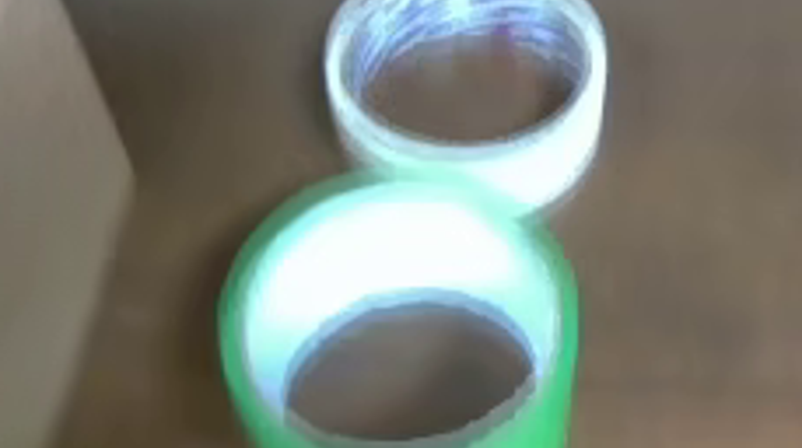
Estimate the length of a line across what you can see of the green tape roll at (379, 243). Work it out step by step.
True span ≈ 8.3 cm
Edges: (225, 367), (572, 367)
Apparent span = 572 − 225 = 347 px
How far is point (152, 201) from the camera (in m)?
0.36
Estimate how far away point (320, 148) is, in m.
0.37
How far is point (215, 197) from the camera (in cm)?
36.2
